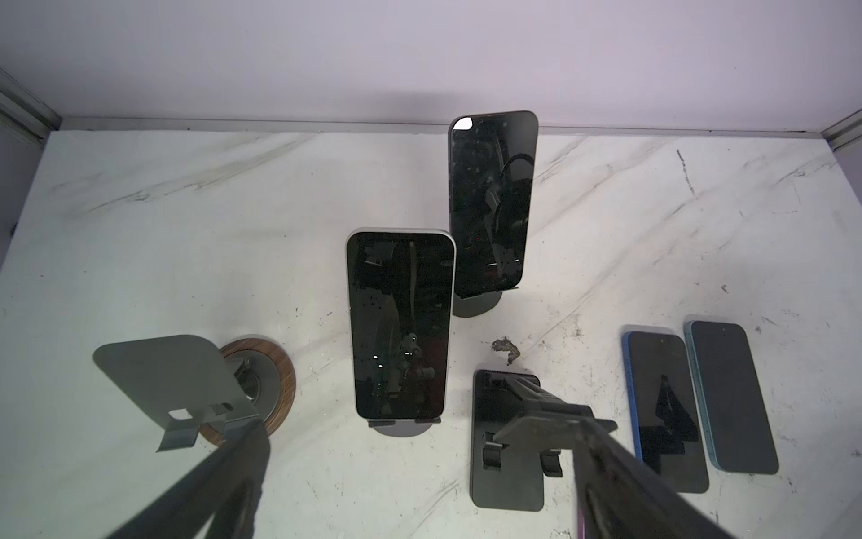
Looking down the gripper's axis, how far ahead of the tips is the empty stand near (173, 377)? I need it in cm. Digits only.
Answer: 8.6
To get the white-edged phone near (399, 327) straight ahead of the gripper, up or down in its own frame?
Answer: down
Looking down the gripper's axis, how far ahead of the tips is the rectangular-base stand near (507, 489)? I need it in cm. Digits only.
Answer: 10.6
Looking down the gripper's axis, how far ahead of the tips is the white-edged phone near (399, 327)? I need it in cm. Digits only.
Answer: 11.3
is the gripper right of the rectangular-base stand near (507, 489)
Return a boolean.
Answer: false
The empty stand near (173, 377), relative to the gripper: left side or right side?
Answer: left
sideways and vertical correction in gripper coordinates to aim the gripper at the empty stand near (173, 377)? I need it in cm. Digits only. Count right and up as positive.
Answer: (-16.0, -6.2)
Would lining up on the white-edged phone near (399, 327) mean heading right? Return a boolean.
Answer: false
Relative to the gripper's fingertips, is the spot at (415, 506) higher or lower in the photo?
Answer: lower
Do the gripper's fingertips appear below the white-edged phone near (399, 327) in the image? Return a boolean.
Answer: true
